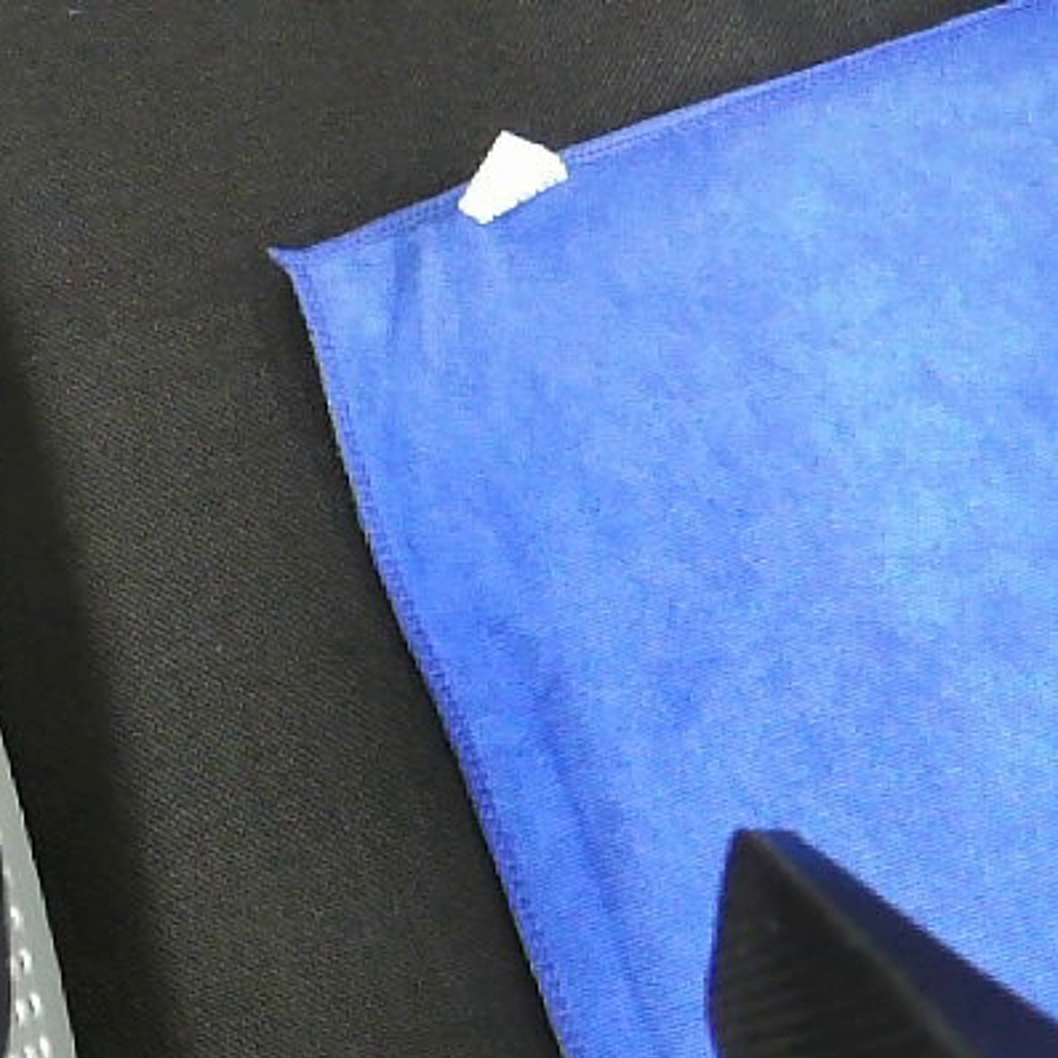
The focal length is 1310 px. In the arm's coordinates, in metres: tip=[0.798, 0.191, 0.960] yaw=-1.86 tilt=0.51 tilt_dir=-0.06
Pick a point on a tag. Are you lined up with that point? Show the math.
Tag: pixel (518, 179)
Going straight down, the gripper lands at: (446, 820)
Gap right in the image ≈ 0.019 m
Gap up in the image ≈ 0.177 m
Image right, in the arm's axes = (cos(yaw), sin(yaw)) = (cos(-1.86), sin(-1.86)) = (-0.285, -0.958)
Image up, in the arm's axes = (-sin(yaw), cos(yaw)) = (0.958, -0.285)
Move = gap right × image right + gap up × image up = 0.019 × (-0.285, -0.958) + 0.177 × (0.958, -0.285) = (0.164, -0.069) m
Target = tip + move = (0.798, 0.191) + (0.164, -0.069) = (0.962, 0.122) m
Distance to move = √(0.164² + (-0.069)²) = 0.178 m
Lined up (within 0.02 m)? 0.178 ≥ 0.02, so no
